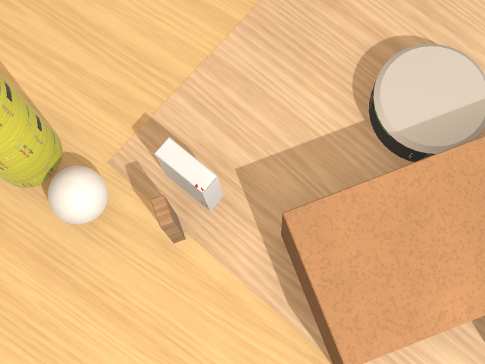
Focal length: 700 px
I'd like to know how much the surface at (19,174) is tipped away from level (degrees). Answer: 90
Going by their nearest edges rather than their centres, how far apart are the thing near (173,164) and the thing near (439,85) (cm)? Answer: 12.4
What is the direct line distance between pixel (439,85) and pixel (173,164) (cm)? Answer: 20.0
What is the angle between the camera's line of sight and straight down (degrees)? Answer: 15
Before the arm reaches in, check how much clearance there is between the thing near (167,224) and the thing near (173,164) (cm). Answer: 1.8
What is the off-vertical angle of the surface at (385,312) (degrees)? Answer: 90
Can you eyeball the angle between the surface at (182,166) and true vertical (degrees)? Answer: 90
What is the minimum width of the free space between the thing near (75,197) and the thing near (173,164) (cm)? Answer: 4.3
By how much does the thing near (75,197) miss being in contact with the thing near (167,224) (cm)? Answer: 4.2
